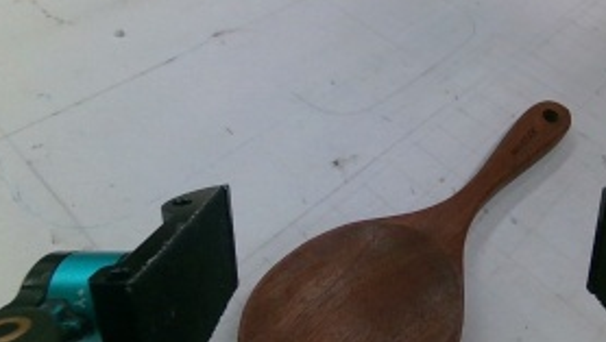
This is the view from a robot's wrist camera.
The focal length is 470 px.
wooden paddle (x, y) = column 362, row 321
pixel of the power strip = Not in this picture.
